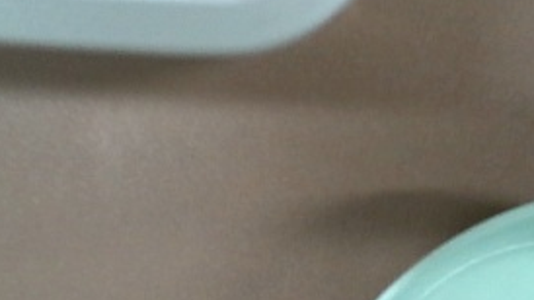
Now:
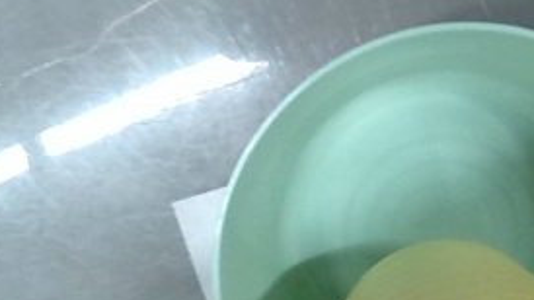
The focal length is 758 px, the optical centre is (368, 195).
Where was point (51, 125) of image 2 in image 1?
out of view
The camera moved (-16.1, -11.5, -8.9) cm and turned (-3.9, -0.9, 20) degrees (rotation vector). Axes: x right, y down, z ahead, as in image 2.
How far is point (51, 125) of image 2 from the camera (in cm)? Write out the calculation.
In image 1: out of view, so can't triangulate
Depth by eye ≈ 21.5 cm
